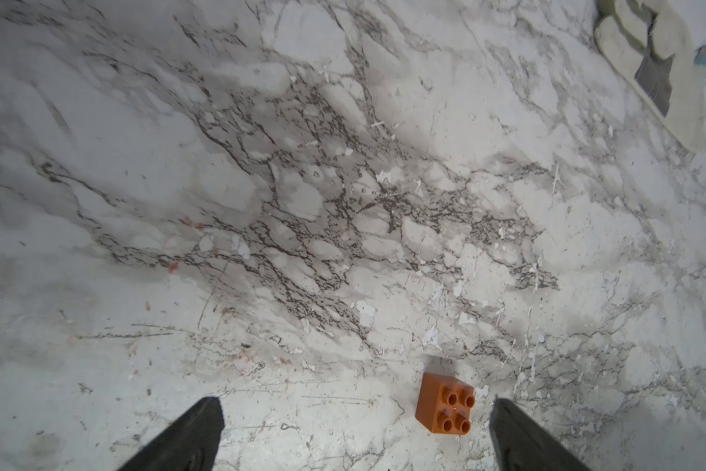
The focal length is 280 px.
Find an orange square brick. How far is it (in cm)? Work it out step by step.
Location: (445, 403)
Endpoints: (418, 400), (470, 409)
Span in the image = sqrt((470 - 418)^2 + (409 - 400)^2) = 53 px
Actual span ≈ 3.5 cm
Distance from the camera = focal length * actual span / span in the image = 280 * 3.5 / 53 = 18.5 cm
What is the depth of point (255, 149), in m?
0.161
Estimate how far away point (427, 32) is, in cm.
20.9
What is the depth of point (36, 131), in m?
0.126
